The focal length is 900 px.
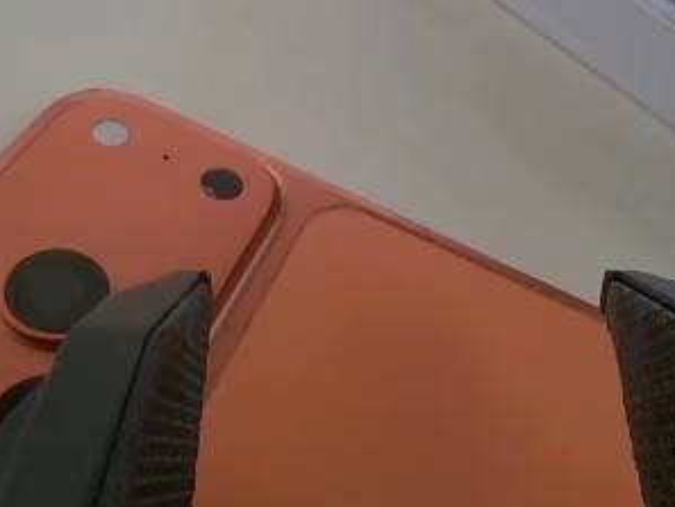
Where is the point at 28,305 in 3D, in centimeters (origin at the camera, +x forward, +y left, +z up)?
(12.5, 4.3, -0.7)

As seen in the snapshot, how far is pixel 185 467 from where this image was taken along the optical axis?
87 mm

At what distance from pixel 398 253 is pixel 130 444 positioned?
9.1 cm

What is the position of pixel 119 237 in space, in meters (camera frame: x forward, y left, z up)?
(0.138, 0.033, 0.003)

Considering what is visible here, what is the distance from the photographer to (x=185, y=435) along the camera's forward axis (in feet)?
0.286

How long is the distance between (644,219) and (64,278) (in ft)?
0.425

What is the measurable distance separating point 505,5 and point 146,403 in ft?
0.614

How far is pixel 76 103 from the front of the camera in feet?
0.500

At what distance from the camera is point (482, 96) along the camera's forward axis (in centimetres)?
21.3

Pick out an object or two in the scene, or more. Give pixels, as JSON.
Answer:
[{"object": "flat orange phone", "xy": [348, 424]}]

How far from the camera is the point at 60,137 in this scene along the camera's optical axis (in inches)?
5.79

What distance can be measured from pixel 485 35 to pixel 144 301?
0.164 m

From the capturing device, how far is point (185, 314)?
0.088 meters

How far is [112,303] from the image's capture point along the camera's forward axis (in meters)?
0.088

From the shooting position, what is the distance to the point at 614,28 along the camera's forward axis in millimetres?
215
